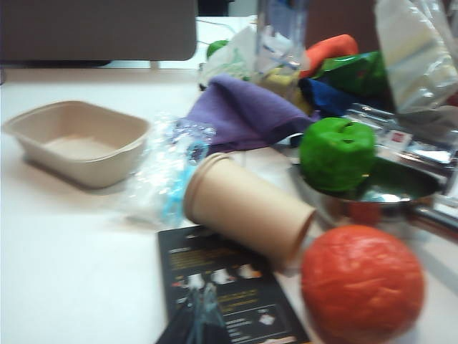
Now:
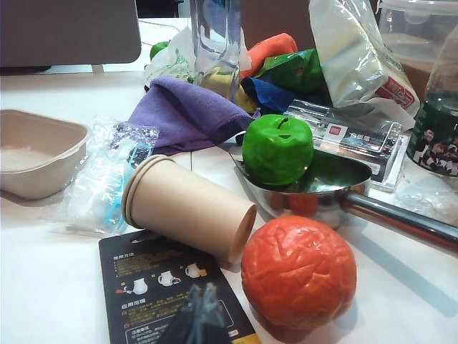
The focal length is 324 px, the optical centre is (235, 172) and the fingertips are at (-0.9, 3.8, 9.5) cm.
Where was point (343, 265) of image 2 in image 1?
[414, 282]
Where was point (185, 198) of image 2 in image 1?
[245, 198]
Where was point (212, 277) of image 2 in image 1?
[265, 280]
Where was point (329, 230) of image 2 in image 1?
[400, 244]
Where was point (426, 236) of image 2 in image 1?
out of view
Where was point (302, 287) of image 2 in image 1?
[368, 301]
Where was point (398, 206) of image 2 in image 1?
out of view
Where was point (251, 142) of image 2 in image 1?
[310, 145]
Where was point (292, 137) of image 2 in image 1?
[355, 143]
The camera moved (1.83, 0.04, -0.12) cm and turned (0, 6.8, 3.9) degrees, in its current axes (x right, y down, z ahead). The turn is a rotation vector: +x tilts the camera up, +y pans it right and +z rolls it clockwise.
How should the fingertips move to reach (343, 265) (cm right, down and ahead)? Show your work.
In image 1: (414, 282)
Lens distortion: small
With the camera's turn undone = (414, 282) rotated by (0, -6.8, -3.9) degrees = (373, 265)
Parallax in x = 373 - 343 = 30 px
Pixels from centre = 373 - 235 = 138 px
Depth = (focal length · move right - pixels from centre · move ahead) / parallax = (324 · 1.83 - 138 · (-0.12)) / 30 = (592.92 - (-16.56)) / 30 = 609.48 / 30 = 20.3 cm
Right of the camera = (x - centre x) · depth / focal length = (343 - 235) · 20.3 / 324 = 6.8 cm
Down from the camera = (y - centre y) · depth / focal length = (265 - 172) · 20.3 / 324 = 5.8 cm
From the fingertips = (right, down, depth) - fingertips = (6.8, 5.8, 20.3) - (-0.9, 3.8, 9.5) = (7.7, 2.0, 10.8) cm
Between the fingers? no
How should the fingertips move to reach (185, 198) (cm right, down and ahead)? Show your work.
In image 1: (245, 198)
Lens distortion: small
With the camera's turn undone = (245, 198) rotated by (0, -6.8, -3.9) degrees = (208, 199)
Parallax in x = 208 - 185 = 23 px
Pixels from centre = 208 - 235 = -27 px
Depth = (focal length · move right - pixels from centre · move ahead) / parallax = (324 · 1.83 - (-27) · (-0.12)) / 23 = (592.92 - 3.24) / 23 = 589.68 / 23 = 25.6 cm
Right of the camera = (x - centre x) · depth / focal length = (185 - 235) · 25.6 / 324 = -4.0 cm
Down from the camera = (y - centre y) · depth / focal length = (198 - 172) · 25.6 / 324 = 2.1 cm
From the fingertips = (right, down, depth) - fingertips = (-4.0, 2.1, 25.6) - (-0.9, 3.8, 9.5) = (-3.1, -1.7, 16.1) cm
Between the fingers? no
